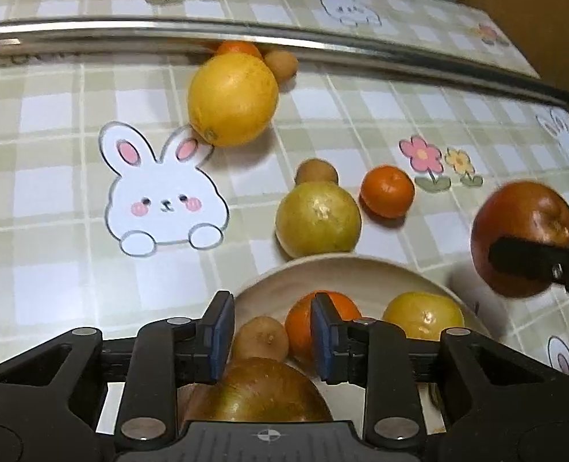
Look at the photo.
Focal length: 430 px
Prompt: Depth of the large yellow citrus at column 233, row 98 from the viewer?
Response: 0.24 m

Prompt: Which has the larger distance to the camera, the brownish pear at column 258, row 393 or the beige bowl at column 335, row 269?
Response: the beige bowl

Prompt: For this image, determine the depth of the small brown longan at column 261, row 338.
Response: 0.19 m

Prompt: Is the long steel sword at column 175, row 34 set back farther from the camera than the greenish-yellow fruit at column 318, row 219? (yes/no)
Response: yes

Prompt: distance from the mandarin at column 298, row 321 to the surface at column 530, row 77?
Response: 0.45 m

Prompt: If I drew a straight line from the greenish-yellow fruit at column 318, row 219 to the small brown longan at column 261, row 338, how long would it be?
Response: 0.07 m

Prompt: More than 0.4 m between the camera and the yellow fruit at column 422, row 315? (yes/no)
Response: no

